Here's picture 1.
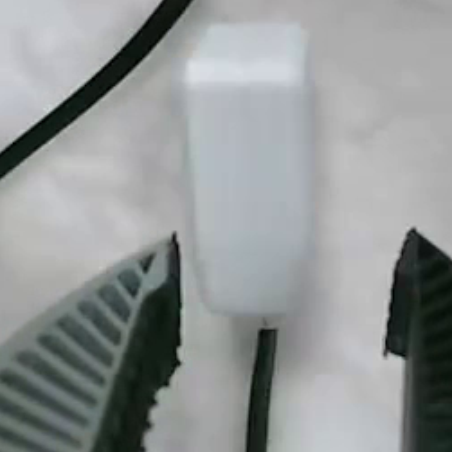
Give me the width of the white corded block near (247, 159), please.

0.02 m or so.

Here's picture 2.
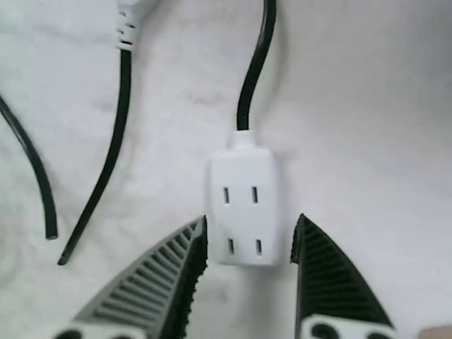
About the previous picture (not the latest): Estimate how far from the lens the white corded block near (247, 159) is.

Around 0.15 m.

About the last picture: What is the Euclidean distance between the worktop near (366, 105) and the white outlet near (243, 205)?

Best guess: 0.07 m.

